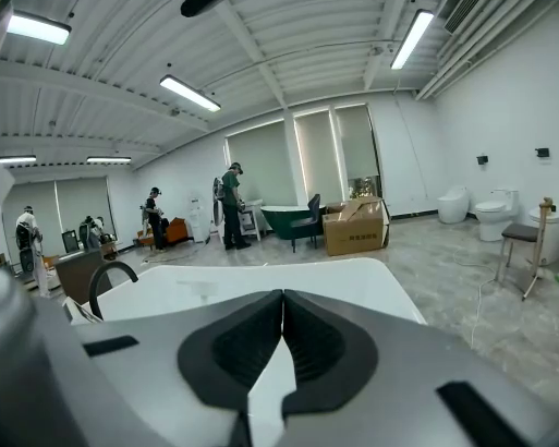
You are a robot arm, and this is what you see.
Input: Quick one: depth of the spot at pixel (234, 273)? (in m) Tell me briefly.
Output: I'd say 0.91 m.
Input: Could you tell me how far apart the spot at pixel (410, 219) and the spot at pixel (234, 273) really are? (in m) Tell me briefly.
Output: Somewhere around 3.53 m.
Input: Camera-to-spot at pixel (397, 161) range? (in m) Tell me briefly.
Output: I'd estimate 2.88 m.
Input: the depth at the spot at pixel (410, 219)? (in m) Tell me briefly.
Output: Approximately 2.86 m.
